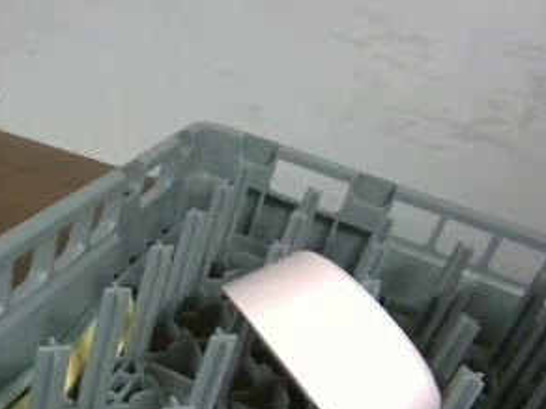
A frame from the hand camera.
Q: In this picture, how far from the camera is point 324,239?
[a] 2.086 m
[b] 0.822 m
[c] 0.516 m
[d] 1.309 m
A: [c]
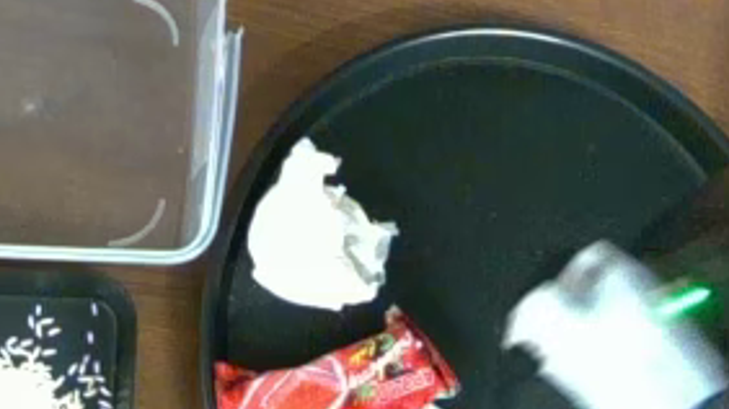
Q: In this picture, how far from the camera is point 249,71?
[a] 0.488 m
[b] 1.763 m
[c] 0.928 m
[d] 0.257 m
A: [a]
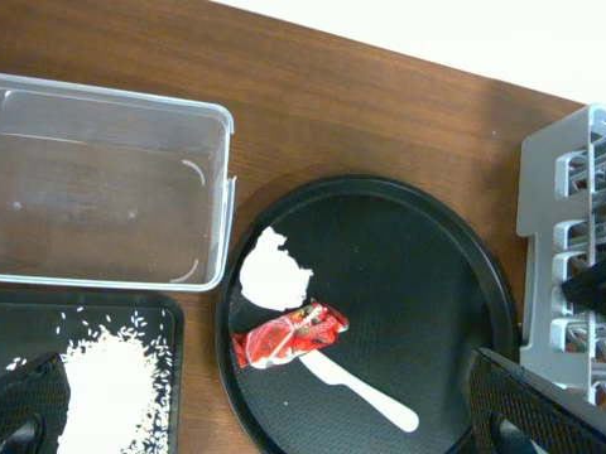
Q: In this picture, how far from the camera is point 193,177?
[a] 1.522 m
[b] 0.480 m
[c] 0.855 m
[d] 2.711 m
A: [b]
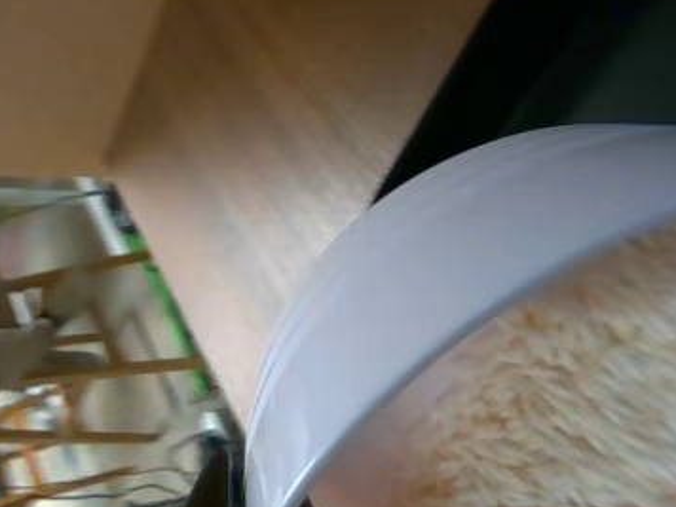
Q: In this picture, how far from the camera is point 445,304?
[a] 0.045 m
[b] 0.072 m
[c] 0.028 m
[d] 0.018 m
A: [b]
